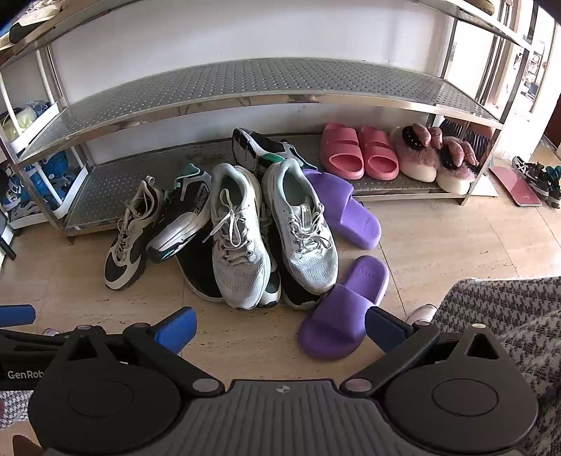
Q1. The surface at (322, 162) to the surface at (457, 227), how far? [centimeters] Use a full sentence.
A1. The distance separating the surface at (322, 162) and the surface at (457, 227) is roughly 42.5 cm.

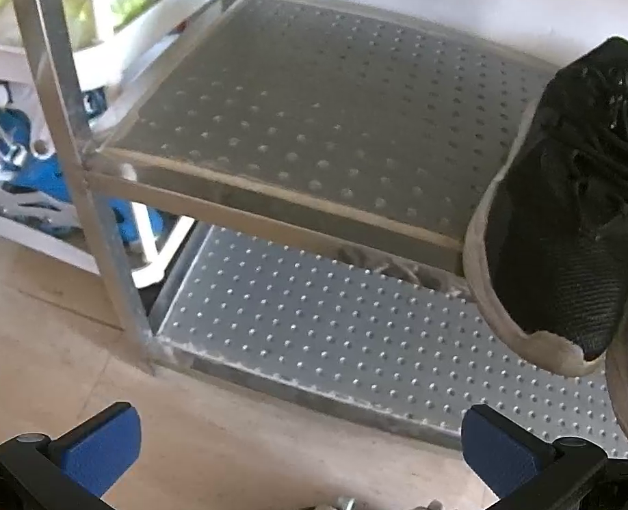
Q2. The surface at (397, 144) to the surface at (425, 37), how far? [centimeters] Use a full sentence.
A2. The distance separating the surface at (397, 144) and the surface at (425, 37) is roughly 17.4 cm.

